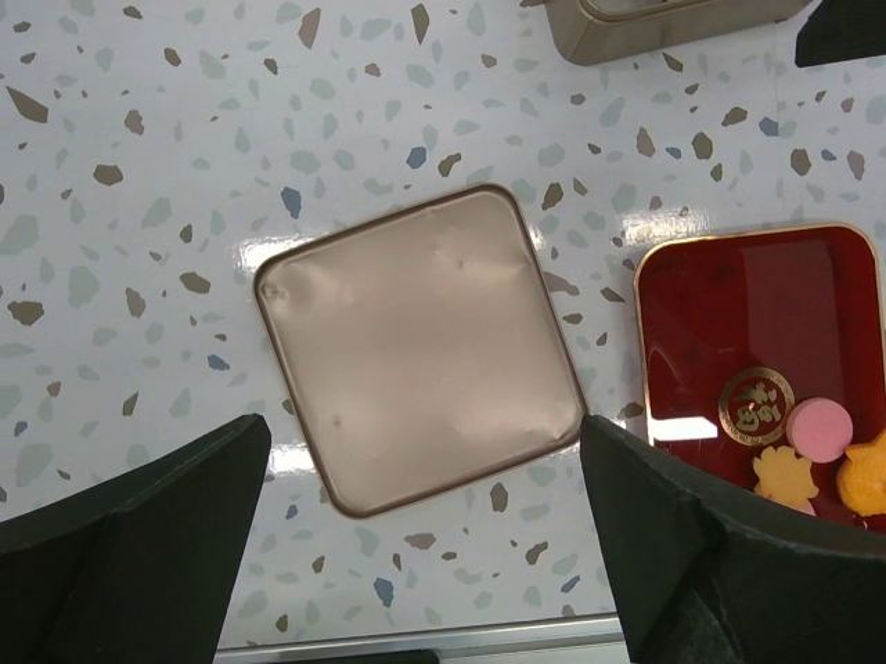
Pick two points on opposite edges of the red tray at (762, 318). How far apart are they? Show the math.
True size ≈ 14.6 cm
Opposite edges: (752, 235), (772, 444)
Apparent size = sqrt((772 - 752)^2 + (444 - 235)^2) = 210 px
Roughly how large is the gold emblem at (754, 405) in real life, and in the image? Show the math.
True size ≈ 5.6 cm
Opposite edges: (741, 443), (769, 368)
Apparent size = sqrt((769 - 741)^2 + (443 - 368)^2) = 80 px
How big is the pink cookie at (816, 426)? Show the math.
True size ≈ 4.4 cm
Opposite edges: (792, 411), (846, 445)
Apparent size = sqrt((846 - 792)^2 + (445 - 411)^2) = 64 px
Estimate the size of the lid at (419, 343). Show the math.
True size ≈ 18.8 cm
Opposite edges: (377, 220), (467, 482)
Apparent size = sqrt((467 - 377)^2 + (482 - 220)^2) = 277 px
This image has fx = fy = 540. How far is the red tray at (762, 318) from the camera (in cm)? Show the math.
Distance from the camera = focal length * true size / apparent size = 540 * 14.6 / 210 = 37.5 cm
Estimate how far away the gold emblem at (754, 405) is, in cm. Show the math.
Distance from the camera = focal length * true size / apparent size = 540 * 5.6 / 80 = 37.8 cm
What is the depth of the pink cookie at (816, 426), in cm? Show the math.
Distance from the camera = focal length * true size / apparent size = 540 * 4.4 / 64 = 37.1 cm
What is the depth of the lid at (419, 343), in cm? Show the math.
Distance from the camera = focal length * true size / apparent size = 540 * 18.8 / 277 = 36.6 cm
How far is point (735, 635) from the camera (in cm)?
7.1
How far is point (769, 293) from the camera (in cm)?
37.3
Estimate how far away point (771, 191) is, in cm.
37.3
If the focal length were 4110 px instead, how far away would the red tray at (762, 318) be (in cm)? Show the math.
Distance from the camera = focal length * true size / apparent size = 4110 * 14.6 / 210 = 285.7 cm
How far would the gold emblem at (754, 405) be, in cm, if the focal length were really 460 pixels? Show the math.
Distance from the camera = focal length * true size / apparent size = 460 * 5.6 / 80 = 32.2 cm
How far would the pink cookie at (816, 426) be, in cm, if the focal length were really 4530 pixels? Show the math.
Distance from the camera = focal length * true size / apparent size = 4530 * 4.4 / 64 = 311.4 cm
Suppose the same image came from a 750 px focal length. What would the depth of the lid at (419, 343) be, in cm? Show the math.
Distance from the camera = focal length * true size / apparent size = 750 * 18.8 / 277 = 50.9 cm
